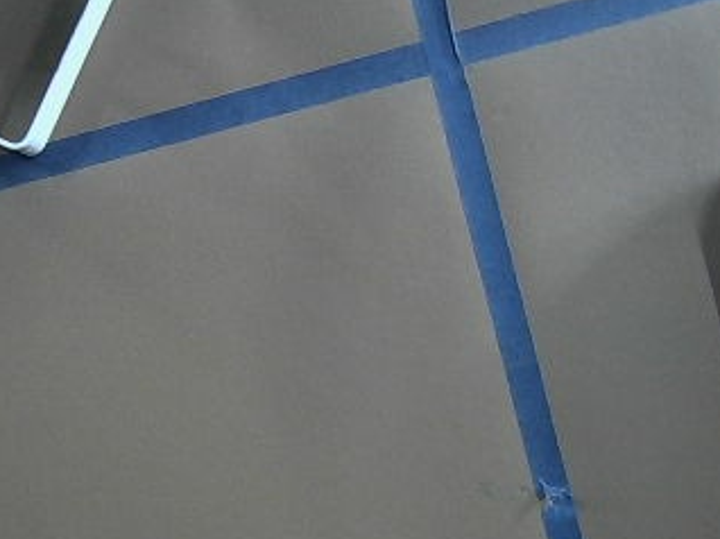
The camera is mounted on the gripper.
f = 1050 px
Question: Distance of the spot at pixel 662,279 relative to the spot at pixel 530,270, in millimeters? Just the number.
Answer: 38

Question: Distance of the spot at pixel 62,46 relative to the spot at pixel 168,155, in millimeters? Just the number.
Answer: 44

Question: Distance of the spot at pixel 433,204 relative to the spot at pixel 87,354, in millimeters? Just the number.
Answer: 111

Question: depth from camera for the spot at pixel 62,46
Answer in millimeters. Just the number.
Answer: 310

